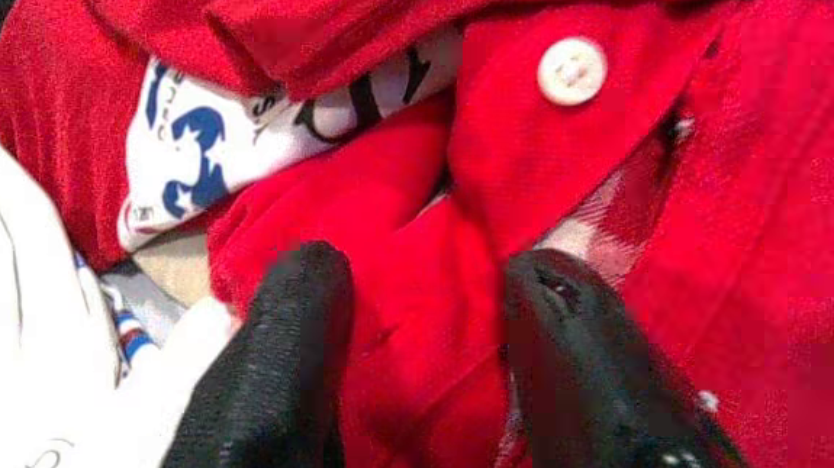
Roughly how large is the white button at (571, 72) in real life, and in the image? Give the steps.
Physical size ~ 1.1 cm
Opposite edges: (547, 97), (597, 47)
Apparent size = sqrt((597 - 547)**2 + (97 - 47)**2) = 71 px
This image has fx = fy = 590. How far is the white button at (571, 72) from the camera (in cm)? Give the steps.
Depth = focal length * physical size / apparent size = 590 * 1.1 / 71 = 9.1 cm
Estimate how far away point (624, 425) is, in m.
0.062
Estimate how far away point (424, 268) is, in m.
0.114
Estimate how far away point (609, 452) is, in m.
0.063
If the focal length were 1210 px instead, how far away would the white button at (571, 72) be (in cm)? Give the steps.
Depth = focal length * physical size / apparent size = 1210 * 1.1 / 71 = 18.7 cm
